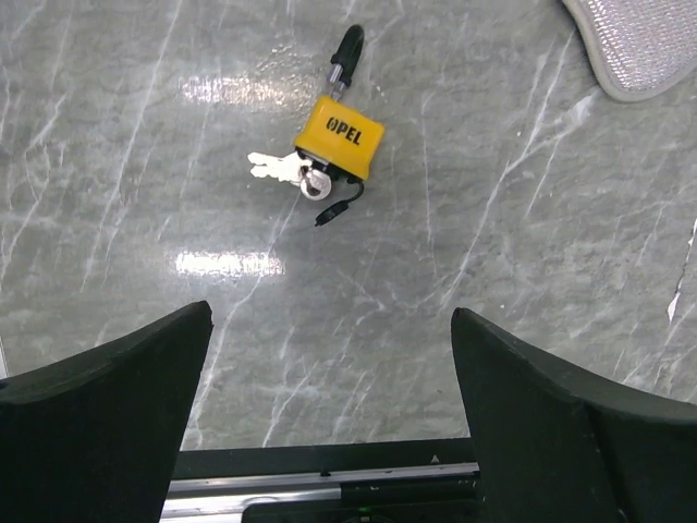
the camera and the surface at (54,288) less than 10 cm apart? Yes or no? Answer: No.
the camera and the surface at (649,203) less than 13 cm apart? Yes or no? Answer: No.
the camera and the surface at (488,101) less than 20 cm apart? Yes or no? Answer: No.
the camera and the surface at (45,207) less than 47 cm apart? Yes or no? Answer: Yes.
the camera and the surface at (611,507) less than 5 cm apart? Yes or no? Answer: No.
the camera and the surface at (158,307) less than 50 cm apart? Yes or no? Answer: Yes.
